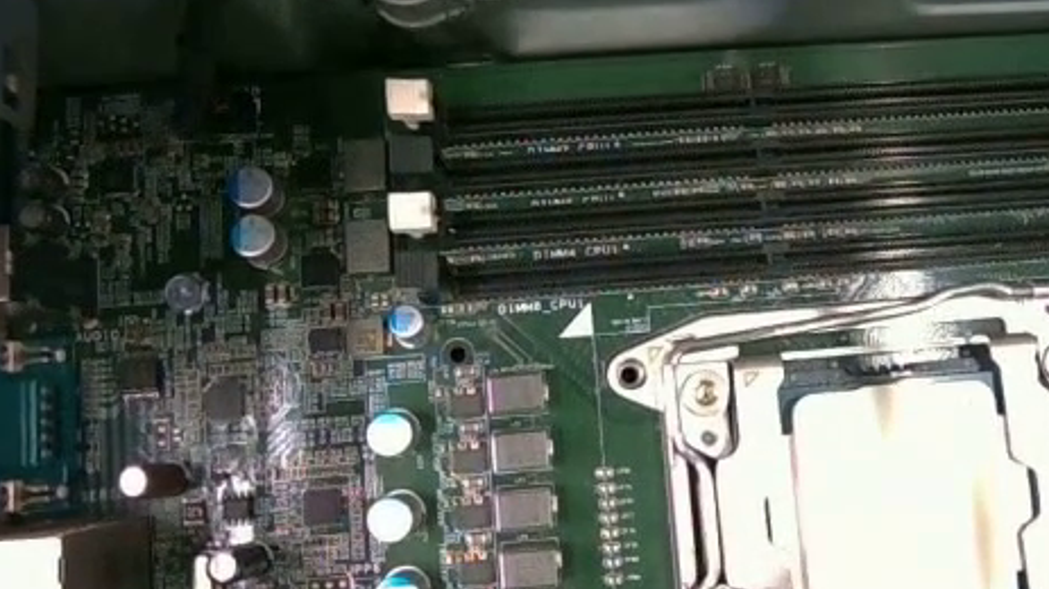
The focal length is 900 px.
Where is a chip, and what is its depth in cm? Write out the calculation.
Position in the image: (909, 499)
Endpoints: (795, 512), (1032, 495)
Span in pixels = sqrt((1032 - 795)^2 + (512 - 495)^2) = 238 px
Physical span ≈ 4.5 cm
Distance from the camera = focal length * physical span / span in pixels = 900 * 4.5 / 238 = 17.0 cm
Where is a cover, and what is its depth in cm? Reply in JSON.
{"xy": [703, 429], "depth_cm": 16.5}
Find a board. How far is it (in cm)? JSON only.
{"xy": [538, 519], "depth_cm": 15.9}
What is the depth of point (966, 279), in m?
0.174
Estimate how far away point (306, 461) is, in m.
0.165
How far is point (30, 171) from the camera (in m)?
0.166
